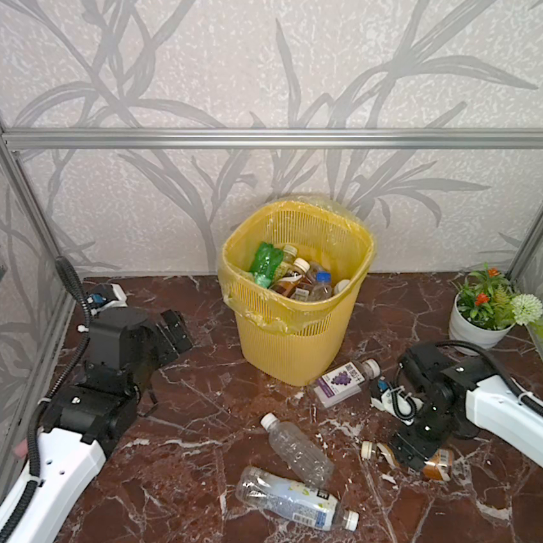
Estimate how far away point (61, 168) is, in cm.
102.9
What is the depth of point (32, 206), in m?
1.060
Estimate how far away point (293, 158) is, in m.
1.022
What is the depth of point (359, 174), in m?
1.057
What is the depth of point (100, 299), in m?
0.649
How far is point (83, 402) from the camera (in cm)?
52.6
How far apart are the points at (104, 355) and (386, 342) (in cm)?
72.5
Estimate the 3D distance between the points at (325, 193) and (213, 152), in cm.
27.1
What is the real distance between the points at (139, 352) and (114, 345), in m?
0.045
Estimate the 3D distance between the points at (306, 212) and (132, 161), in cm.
39.6
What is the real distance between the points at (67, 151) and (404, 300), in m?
0.849
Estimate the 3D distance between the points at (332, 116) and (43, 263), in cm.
77.9
